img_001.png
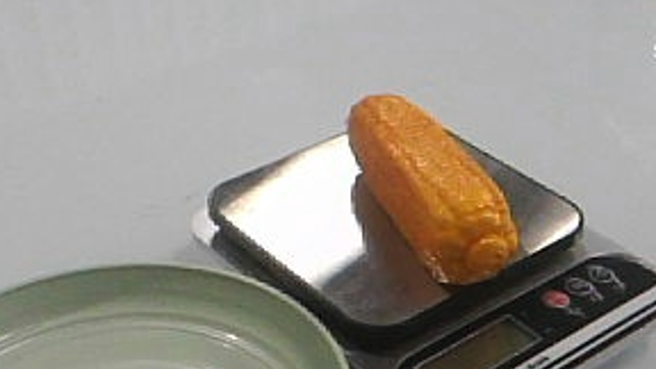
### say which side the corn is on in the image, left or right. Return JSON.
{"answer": "right"}

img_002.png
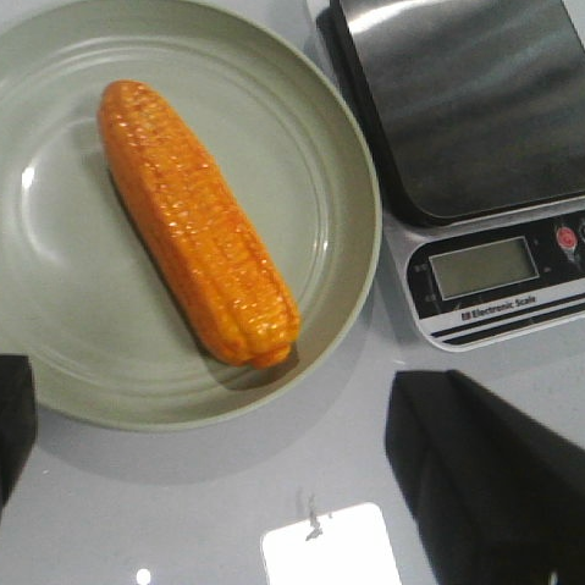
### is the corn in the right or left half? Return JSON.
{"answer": "left"}

